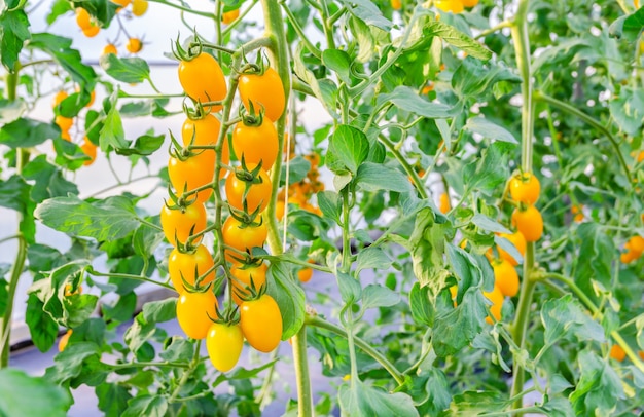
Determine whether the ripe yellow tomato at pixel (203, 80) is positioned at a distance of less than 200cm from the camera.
Yes
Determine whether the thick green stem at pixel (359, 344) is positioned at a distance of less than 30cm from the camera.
No
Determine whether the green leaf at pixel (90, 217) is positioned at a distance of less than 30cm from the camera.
No
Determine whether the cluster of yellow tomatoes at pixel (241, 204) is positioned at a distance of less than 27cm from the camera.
No
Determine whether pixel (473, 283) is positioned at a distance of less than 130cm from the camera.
Yes
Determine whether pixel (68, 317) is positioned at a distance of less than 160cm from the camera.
Yes
